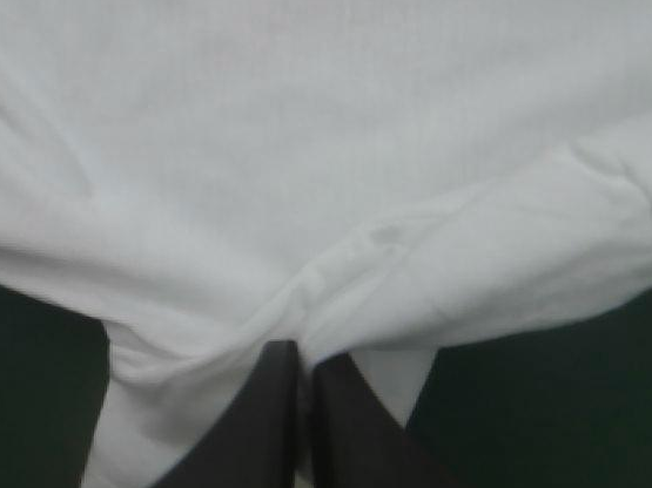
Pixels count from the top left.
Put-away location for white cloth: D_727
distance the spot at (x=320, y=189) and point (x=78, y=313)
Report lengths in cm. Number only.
7.2

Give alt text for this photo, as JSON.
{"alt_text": "Blurry close-up of dark gripper fingers at a folded white cloth over a dark surface"}

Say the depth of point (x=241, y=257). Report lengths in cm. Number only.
14.5

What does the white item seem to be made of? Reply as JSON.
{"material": "fabric"}

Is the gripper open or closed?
Closed, or nearly so

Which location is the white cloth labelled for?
The white cloth is labelled for location D_727.

